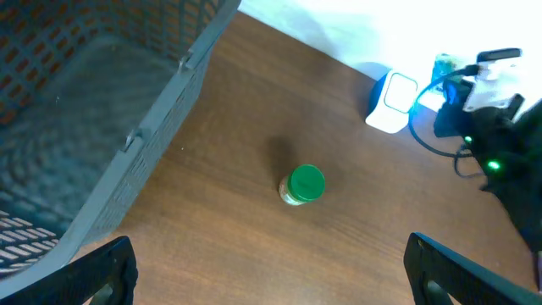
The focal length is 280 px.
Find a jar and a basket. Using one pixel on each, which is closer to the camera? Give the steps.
Jar: at (301, 186), depth ~ 49.1 cm
Basket: at (104, 59), depth ~ 54.6 cm
Compare the depths: 49.1 < 54.6
Closer to the camera: jar
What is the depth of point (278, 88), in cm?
65.1
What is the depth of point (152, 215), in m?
0.50
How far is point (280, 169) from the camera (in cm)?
59.0
